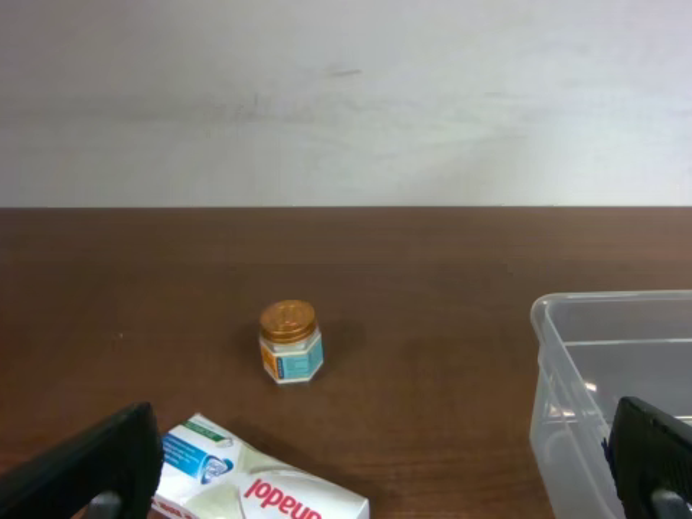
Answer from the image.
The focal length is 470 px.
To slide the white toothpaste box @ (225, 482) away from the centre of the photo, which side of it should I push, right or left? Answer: right
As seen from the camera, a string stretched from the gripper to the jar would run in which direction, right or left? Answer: left
